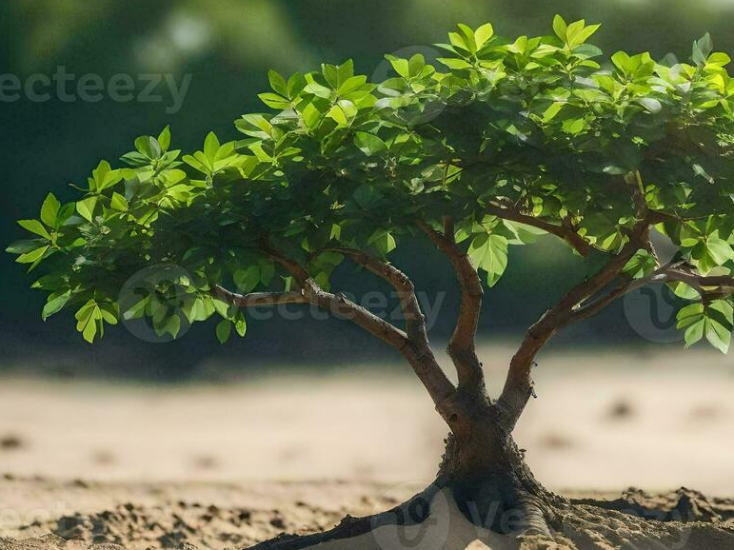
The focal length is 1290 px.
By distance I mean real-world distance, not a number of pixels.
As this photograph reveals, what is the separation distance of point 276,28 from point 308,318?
3.83 m

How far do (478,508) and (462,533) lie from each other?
0.83 feet

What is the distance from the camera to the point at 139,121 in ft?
49.3

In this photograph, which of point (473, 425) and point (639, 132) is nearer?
point (639, 132)

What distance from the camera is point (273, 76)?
4.53m

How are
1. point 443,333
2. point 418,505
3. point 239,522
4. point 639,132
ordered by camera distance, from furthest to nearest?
point 443,333 → point 239,522 → point 418,505 → point 639,132

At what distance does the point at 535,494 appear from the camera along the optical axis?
5.16 m

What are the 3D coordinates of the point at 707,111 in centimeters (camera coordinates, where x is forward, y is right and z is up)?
(435, 117, 56)

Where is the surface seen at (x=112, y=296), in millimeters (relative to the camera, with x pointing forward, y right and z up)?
(4880, -941, -82)

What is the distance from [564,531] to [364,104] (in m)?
1.81

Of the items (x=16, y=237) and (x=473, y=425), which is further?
(x=16, y=237)

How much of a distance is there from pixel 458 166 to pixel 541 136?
0.33 meters

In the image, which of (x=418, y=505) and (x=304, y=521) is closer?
(x=418, y=505)

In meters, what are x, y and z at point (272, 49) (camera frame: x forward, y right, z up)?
(15.54, -1.11, 2.68)

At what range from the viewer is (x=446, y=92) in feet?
14.4

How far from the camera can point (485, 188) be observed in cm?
435

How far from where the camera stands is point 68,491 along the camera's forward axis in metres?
7.64

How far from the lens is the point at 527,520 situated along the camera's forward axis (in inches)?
194

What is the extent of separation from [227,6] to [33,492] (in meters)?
9.39

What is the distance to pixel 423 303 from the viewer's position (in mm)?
13921

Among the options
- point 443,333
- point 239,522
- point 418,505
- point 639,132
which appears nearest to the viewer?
point 639,132

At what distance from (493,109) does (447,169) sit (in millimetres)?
435

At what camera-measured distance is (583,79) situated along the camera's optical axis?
4.33 metres
